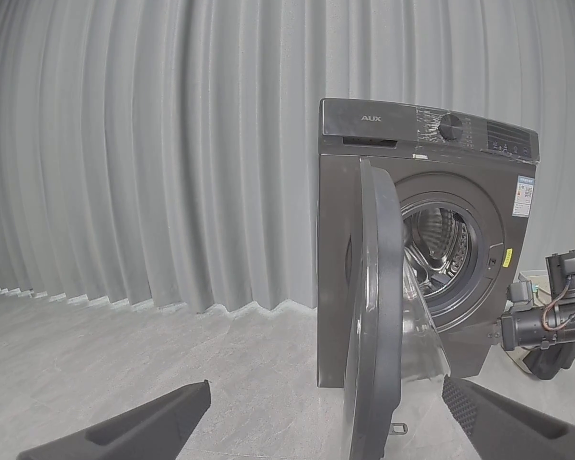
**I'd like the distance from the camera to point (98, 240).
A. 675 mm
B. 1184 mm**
B.

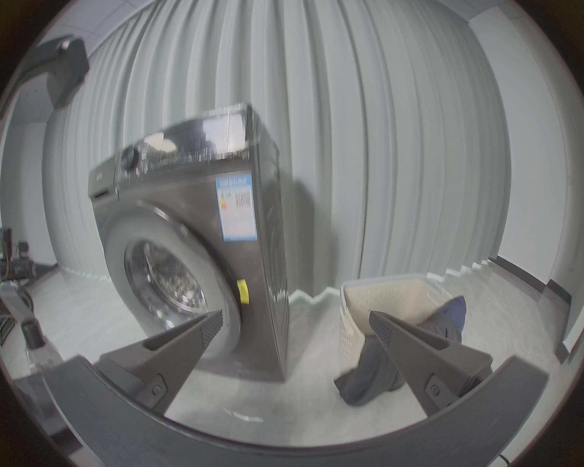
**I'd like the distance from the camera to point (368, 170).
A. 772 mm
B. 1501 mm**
A.

